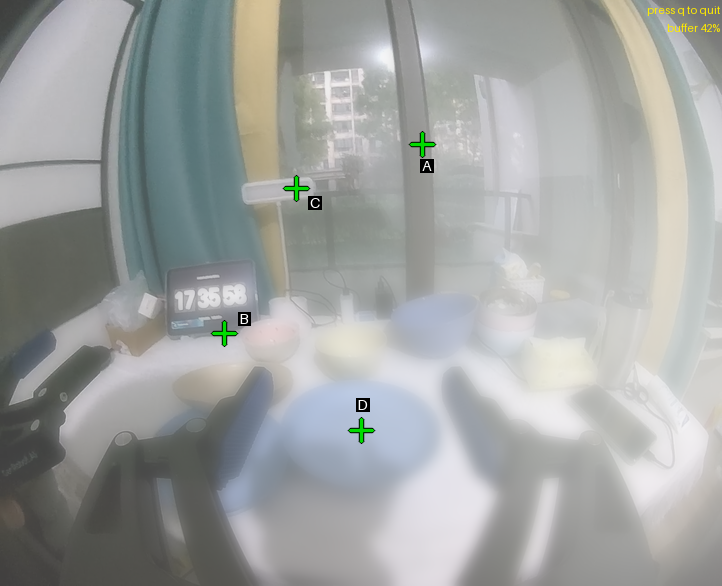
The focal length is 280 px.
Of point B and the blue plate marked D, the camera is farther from point B.
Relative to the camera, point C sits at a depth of 55.3 cm.
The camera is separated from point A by 63.9 cm.
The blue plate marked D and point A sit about 67.0 cm from each other.
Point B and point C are 38.2 cm apart.
